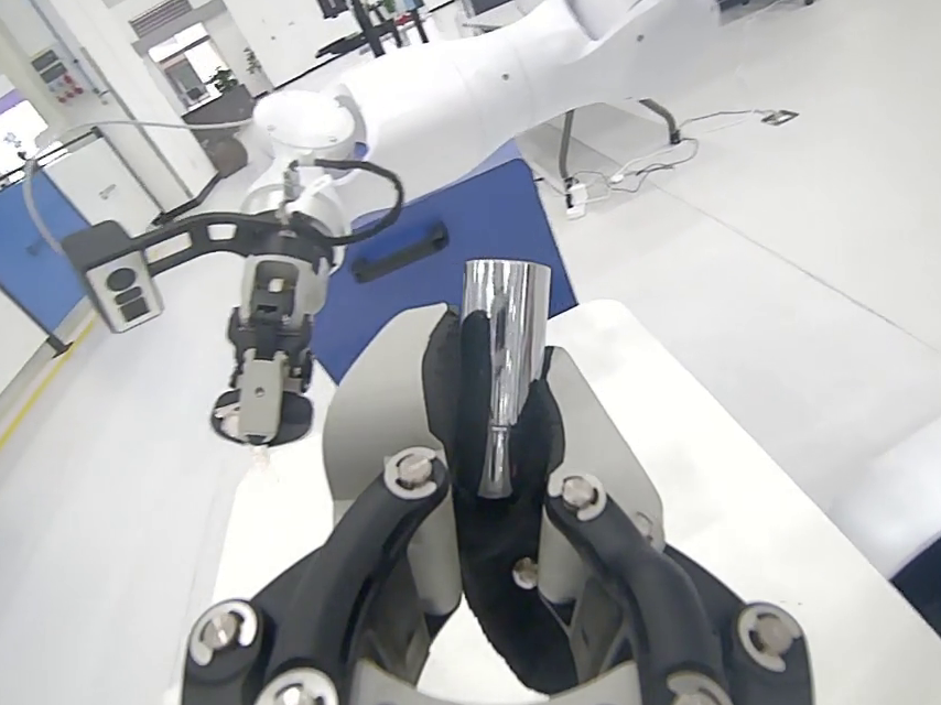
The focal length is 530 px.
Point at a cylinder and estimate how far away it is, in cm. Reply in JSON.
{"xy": [506, 293], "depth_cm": 11.5}
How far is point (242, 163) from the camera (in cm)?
662.6
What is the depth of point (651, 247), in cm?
193.4
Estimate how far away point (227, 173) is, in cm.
661.6
